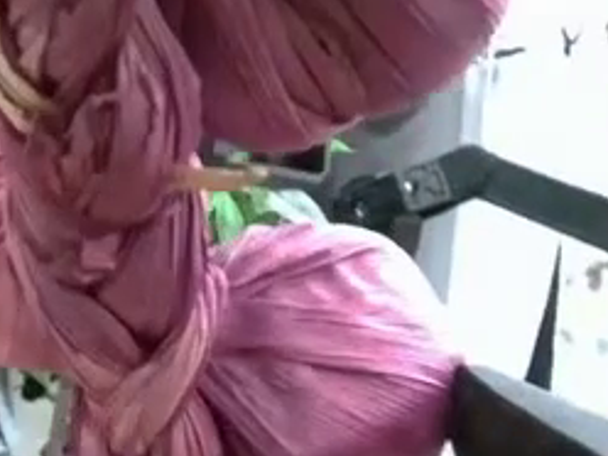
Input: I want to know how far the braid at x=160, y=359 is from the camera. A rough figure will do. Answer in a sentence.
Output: From the viewpoint of this photo, the braid at x=160, y=359 is 9 centimetres away.
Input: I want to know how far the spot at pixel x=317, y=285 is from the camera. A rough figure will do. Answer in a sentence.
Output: From the viewpoint of this photo, the spot at pixel x=317, y=285 is 11 centimetres away.
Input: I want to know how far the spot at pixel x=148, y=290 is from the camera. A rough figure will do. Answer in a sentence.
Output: From the viewpoint of this photo, the spot at pixel x=148, y=290 is 9 centimetres away.
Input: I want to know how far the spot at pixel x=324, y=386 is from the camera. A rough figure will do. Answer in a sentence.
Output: From the viewpoint of this photo, the spot at pixel x=324, y=386 is 10 centimetres away.
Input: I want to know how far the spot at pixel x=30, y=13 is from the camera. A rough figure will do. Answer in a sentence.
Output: From the viewpoint of this photo, the spot at pixel x=30, y=13 is 7 centimetres away.
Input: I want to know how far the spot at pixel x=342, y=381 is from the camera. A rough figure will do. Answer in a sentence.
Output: From the viewpoint of this photo, the spot at pixel x=342, y=381 is 10 centimetres away.
